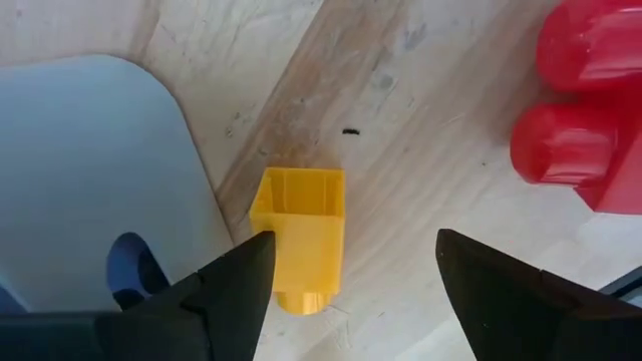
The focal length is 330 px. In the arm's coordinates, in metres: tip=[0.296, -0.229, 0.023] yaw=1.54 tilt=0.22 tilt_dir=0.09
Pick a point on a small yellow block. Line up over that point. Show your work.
Small yellow block: pixel (308, 225)
Where the gripper would land: (347, 197)
Offset right in the picture ≈ -0.015 m
Offset up in the picture ≈ 0.009 m (measured parallel to the ground, though from here the point appears below the landing spot)
Picture right, in the arm's axes = (cos(yaw), sin(yaw)) = (cos(1.54), sin(1.54)) = (0.031, 1.000)
Picture up, in the arm's axes = (-sin(yaw), cos(yaw)) = (-1.000, 0.031)
Move = offset right × picture right + offset up × picture up = -0.015 × (0.031, 1.000) + 0.009 × (-1.000, 0.031) = (-0.009, -0.015) m
New position = tip + move = (0.296, -0.229) + (-0.009, -0.015) = (0.287, -0.244) m
Distance to move = √((-0.009)² + (-0.015)²) = 0.017 m
Lined up to begin with (within 0.02 m)? 0.017 < 0.02, so yes
